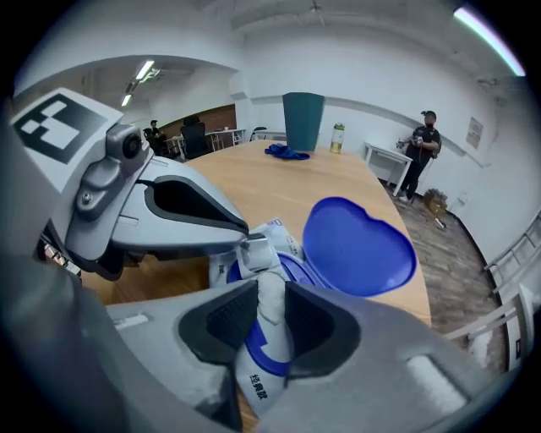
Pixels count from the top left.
Is pixel (203, 132) farther from the camera than pixel (341, 193), or is it the other way around?
pixel (203, 132)
Is the white wet wipe at (271, 296) farther from the camera than pixel (283, 212), or is it the other way around?
pixel (283, 212)
Is pixel (188, 168) farther from the camera than pixel (328, 194), or is it the other way around?
pixel (328, 194)
Is pixel (217, 225) farther from the camera than pixel (355, 123), or is it the other way around?
pixel (355, 123)
